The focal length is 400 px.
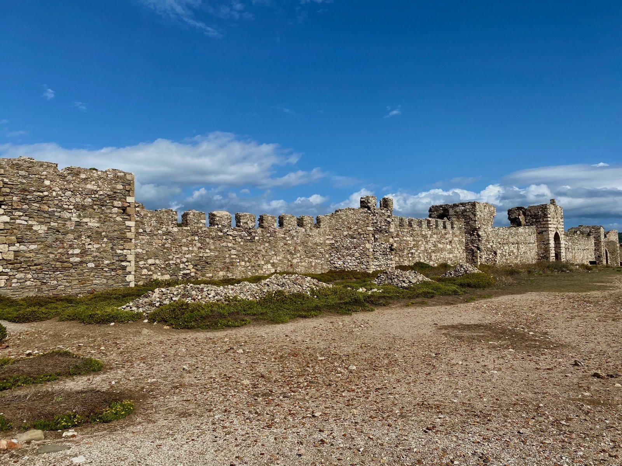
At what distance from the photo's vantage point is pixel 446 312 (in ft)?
50.7

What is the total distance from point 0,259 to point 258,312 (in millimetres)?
10345

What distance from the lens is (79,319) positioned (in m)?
13.0

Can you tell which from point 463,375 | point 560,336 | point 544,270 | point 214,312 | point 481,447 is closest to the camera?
point 481,447

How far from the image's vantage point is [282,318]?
13.7 m

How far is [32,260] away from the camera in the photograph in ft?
52.6

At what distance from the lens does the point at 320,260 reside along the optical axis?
27.5m

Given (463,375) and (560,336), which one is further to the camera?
(560,336)

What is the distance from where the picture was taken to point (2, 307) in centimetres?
1435

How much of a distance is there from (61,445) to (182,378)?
2821mm

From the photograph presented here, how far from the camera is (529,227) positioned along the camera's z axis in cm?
3931

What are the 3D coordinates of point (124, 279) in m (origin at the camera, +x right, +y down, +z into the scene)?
(-8.36, 2.11, 18.00)

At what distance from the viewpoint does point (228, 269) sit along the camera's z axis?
74.9 ft

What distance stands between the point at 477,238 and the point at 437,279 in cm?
1304

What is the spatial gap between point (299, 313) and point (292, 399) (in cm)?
774

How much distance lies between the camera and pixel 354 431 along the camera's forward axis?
560 centimetres

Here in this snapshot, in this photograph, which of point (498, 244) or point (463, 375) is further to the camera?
point (498, 244)

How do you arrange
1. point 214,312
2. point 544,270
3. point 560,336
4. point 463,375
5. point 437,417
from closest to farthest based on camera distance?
point 437,417
point 463,375
point 560,336
point 214,312
point 544,270

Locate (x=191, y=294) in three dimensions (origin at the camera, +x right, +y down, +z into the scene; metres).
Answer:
(-4.49, 2.31, 15.01)

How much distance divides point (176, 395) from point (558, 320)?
1232 centimetres

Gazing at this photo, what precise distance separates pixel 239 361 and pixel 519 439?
5.75 m

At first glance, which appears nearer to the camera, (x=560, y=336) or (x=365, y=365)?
(x=365, y=365)

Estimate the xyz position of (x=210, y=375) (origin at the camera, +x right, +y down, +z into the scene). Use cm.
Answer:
(-201, 287, 805)
